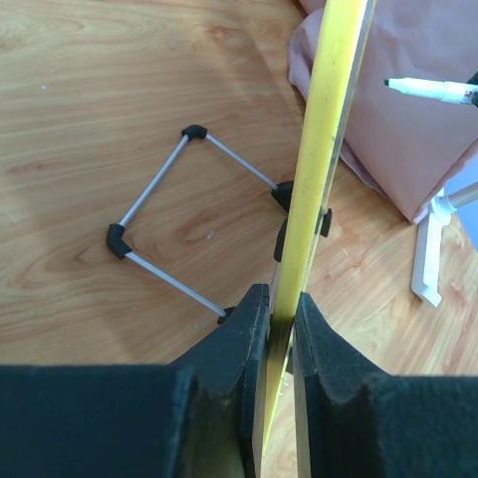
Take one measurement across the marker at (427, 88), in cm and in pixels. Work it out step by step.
Physical span ≈ 4.5 cm
Opposite edges: (384, 83), (473, 95)
Span in the image = sqrt((473 - 384)^2 + (95 - 83)^2) = 90 px
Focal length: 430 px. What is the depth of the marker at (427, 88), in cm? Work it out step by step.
Distance = focal length * physical span / span in the image = 430 * 4.5 / 90 = 21.5 cm
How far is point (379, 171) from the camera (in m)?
0.531
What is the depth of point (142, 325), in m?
0.290
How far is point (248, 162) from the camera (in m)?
0.427
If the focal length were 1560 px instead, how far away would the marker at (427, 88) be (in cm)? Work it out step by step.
Distance = focal length * physical span / span in the image = 1560 * 4.5 / 90 = 78.0 cm
